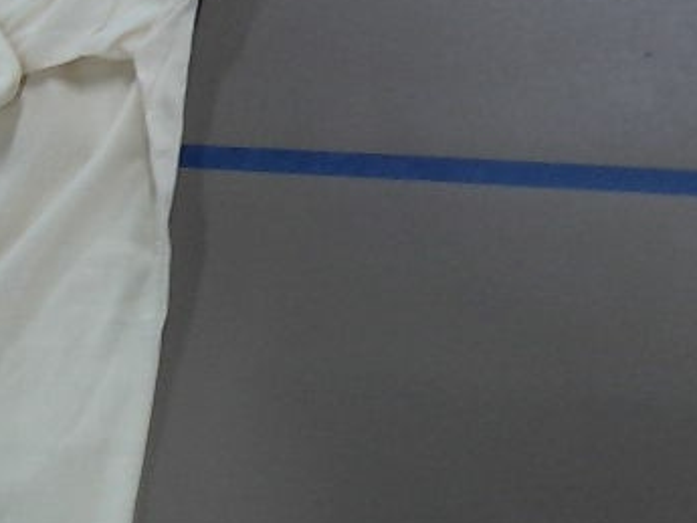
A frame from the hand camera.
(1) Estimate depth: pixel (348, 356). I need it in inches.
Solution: It's 13.4 in away.
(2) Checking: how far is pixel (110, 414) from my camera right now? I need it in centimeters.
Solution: Estimated at 34.7 cm.
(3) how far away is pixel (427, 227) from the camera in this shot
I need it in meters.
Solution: About 0.347 m from the camera.
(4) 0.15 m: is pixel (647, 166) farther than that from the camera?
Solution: yes
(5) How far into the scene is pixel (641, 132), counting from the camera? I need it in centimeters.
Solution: Close to 34.3 cm.
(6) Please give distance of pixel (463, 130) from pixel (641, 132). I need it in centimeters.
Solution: They're about 6.6 cm apart.
